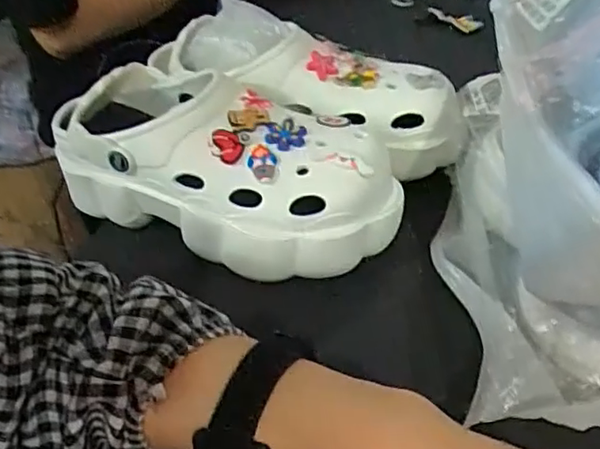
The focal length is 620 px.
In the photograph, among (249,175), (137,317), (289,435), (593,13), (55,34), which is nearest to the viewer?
(289,435)

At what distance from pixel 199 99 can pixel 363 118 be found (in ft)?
0.411

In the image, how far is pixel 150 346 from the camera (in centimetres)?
28.1

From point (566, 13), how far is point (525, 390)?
212mm

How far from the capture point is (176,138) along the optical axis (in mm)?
407

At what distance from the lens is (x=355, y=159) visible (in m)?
0.398

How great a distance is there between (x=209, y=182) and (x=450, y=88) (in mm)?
201

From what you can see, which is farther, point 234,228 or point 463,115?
point 463,115

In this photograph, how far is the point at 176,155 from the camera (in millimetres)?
406

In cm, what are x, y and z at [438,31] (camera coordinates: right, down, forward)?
(17.5, -24.3, 77.7)

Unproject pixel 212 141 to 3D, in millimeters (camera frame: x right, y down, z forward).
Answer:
(-57, -54, 401)

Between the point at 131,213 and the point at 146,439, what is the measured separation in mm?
201

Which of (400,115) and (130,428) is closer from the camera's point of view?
(130,428)

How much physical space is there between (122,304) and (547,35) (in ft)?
0.908

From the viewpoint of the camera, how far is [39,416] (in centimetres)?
29.7

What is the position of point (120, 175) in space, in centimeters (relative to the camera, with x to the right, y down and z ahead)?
(-12.3, -3.3, 42.4)

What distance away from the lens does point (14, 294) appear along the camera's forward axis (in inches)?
11.44

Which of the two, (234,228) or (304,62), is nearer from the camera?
(234,228)

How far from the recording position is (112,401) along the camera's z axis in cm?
26.2

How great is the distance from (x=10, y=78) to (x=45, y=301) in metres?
1.052

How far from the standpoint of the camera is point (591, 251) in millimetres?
265

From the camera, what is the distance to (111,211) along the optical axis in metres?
0.452

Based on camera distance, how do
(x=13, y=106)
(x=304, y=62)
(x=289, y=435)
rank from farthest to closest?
(x=13, y=106), (x=304, y=62), (x=289, y=435)
